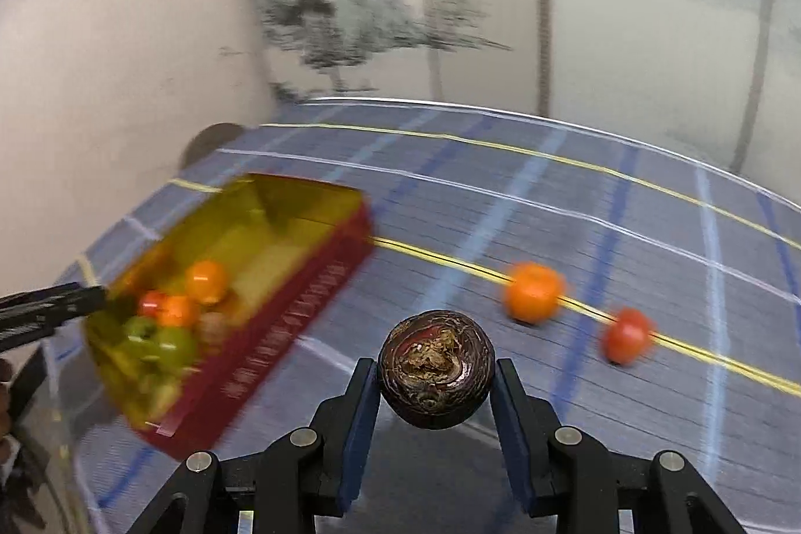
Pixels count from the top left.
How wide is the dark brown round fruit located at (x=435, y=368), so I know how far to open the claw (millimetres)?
37
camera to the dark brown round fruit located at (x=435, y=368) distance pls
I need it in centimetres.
10.3
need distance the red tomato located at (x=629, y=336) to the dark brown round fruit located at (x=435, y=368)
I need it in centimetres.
13.5
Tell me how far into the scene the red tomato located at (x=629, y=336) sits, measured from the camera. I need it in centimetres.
18.0
